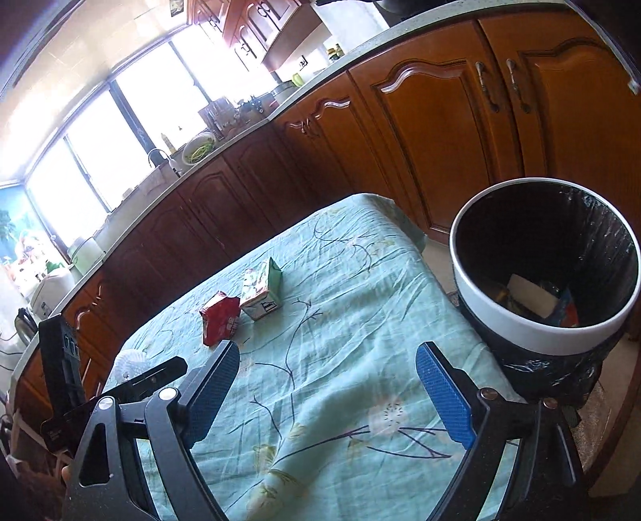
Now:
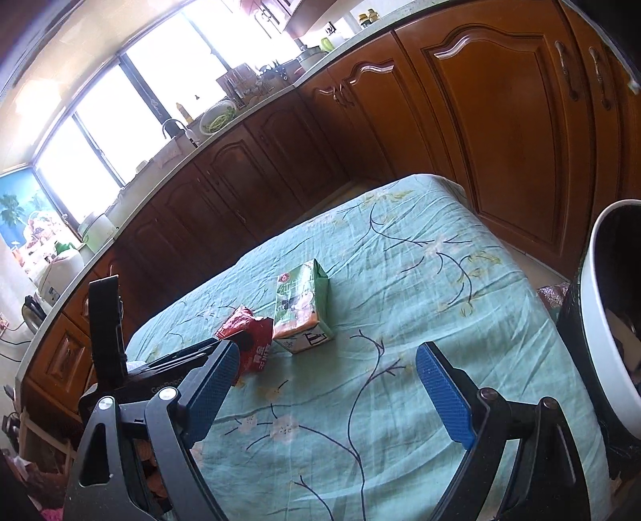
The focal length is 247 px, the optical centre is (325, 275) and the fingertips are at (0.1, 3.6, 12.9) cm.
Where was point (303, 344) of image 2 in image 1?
[261, 311]
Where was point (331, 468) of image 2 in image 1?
[274, 385]
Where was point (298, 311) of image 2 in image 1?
[257, 289]
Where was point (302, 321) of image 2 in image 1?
[259, 293]
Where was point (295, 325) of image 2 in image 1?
[254, 296]
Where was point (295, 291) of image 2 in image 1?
[256, 277]
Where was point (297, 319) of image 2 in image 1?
[255, 293]
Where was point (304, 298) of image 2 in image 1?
[261, 280]
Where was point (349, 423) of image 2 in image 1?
[287, 354]
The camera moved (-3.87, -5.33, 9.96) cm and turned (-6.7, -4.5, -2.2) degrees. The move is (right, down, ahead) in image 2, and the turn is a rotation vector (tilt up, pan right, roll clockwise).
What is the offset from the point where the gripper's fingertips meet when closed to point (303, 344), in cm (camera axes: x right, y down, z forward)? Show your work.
In image 1: (261, 311)
Lens distortion: small
Without the rotation = (261, 311) rotated by (6.7, 4.5, 2.2) degrees = (281, 279)
Disparity in y = 279 − 344 = -65 px
Pixels from centre = 279 − 275 = 4 px
Depth = (focal length × move down − pixels from centre × move ahead) / disparity = (247 × (-5.33) − 4 × 9.96) / (-65) = (-1316.51 − 39.84) / (-65) = -1356.35 / (-65) = 20.9 cm
Right of the camera ≈ -1.9 cm
Down from the camera ≈ 6.0 cm
Offset = (right, down, depth) − fingertips = (-1.9, 6.0, 20.9) − (0.1, 3.6, 12.9) = (-2.0, 2.4, 8.0) cm
If I closed now, would that point be between the fingertips? no
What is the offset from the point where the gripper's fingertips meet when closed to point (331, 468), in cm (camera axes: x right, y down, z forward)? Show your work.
In image 1: (274, 385)
Lens distortion: too large to triangulate
Depth by eye ≈ 12.9 cm
Right of the camera ≈ 0.4 cm
Down from the camera ≈ 13.0 cm
Offset = (right, down, depth) − fingertips = (0.4, 13.0, 12.9) − (0.1, 3.6, 12.9) = (0.3, 9.4, 0.0) cm
If I closed now, would that point be between the fingertips? no
